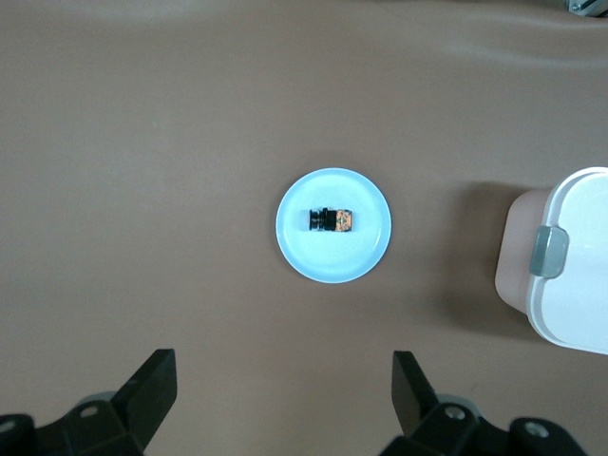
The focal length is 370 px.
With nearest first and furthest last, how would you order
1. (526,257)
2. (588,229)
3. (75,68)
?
(588,229) → (526,257) → (75,68)

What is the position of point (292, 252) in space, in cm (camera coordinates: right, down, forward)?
(-2.4, 3.3, 60.5)

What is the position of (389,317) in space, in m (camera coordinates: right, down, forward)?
(0.140, 0.146, 0.626)

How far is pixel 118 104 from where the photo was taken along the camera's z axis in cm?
59.0

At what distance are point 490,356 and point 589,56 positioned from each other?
530mm

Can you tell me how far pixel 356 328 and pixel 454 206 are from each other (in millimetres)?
263

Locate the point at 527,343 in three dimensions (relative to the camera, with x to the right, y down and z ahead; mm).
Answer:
(384, 194, 636)

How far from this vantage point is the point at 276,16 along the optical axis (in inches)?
23.15

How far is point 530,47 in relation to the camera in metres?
0.603

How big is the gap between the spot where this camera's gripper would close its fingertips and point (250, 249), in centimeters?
45.7

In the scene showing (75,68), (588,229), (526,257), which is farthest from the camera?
(75,68)

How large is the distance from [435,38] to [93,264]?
0.675 meters

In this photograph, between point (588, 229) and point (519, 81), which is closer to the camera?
point (588, 229)

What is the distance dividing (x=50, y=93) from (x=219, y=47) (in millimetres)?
282

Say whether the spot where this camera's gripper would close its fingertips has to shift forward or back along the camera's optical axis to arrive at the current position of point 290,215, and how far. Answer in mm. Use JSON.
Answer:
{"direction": "forward", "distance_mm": 440}

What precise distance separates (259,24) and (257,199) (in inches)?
11.11

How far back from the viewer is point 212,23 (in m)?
0.586

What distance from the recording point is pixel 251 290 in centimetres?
61.7

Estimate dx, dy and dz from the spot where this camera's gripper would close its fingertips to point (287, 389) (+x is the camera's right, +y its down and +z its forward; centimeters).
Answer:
(-2.3, 20.7, 46.6)

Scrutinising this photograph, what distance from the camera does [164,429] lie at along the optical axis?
63.0 cm

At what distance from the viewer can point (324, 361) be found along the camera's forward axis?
0.629 m

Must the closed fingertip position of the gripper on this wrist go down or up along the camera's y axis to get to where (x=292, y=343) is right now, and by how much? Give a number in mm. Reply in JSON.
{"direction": "down", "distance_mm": 127}

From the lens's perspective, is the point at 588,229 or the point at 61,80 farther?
the point at 61,80

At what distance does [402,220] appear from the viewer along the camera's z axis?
616 millimetres

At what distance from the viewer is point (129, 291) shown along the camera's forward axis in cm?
61.1

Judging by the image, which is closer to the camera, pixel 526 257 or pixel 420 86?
pixel 526 257

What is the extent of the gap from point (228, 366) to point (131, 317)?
182 mm
